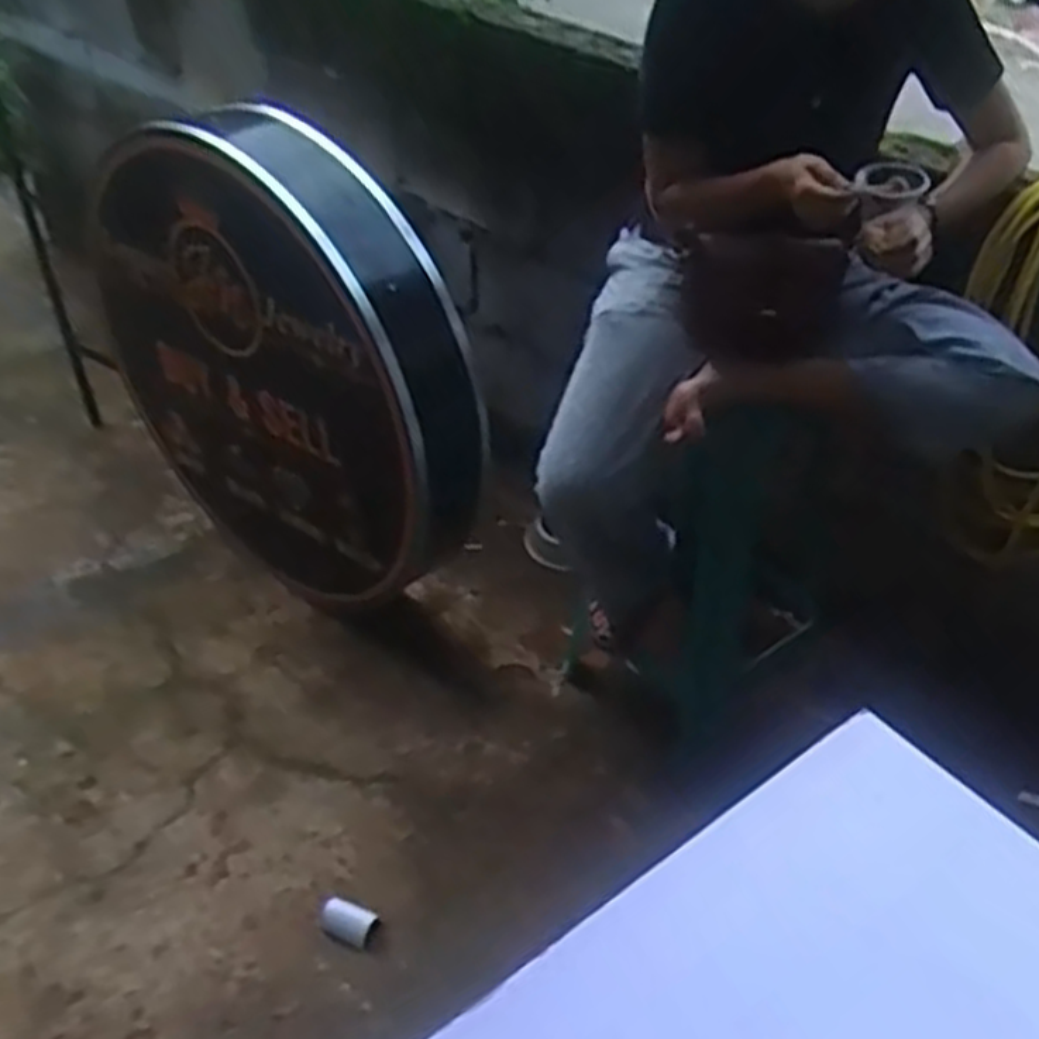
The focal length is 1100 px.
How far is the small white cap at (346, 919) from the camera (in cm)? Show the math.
Edges: (321, 905), (377, 929)
Physical size: about 8.9 cm
Apparent size = sqrt((377 - 321)^2 + (929 - 905)^2) = 61 px
Depth = focal length * physical size / apparent size = 1100 * 8.9 / 61 = 160.5 cm
